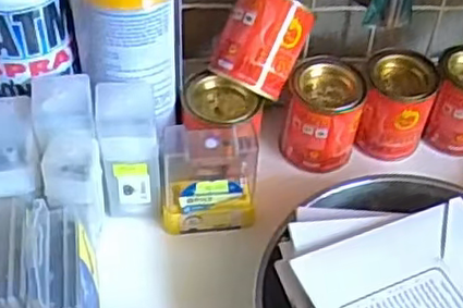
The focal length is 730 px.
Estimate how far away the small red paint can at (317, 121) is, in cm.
53.8
